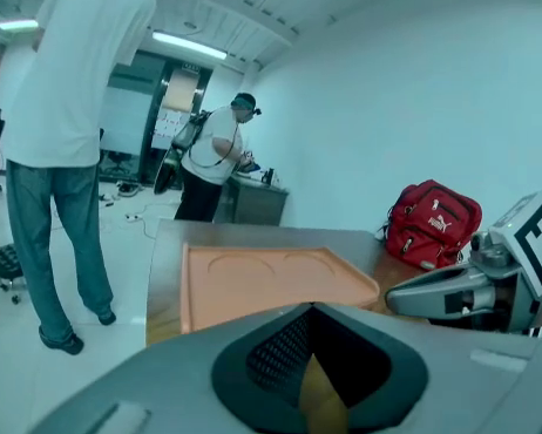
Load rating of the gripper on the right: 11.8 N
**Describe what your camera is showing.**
A room with two people standing in it, and a table in front of me holding a shallow orange tray and a red backpack, with grey robot parts in the foreground.

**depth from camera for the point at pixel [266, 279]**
Approx. 0.20 m

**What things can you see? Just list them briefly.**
Two people, a table, an orange tray, a red backpack, a gripper

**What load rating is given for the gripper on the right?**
The gripper on the right is rated for a load of 11.8 N.

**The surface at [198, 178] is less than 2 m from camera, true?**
Yep

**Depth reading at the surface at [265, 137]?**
Approx. 2.16 m

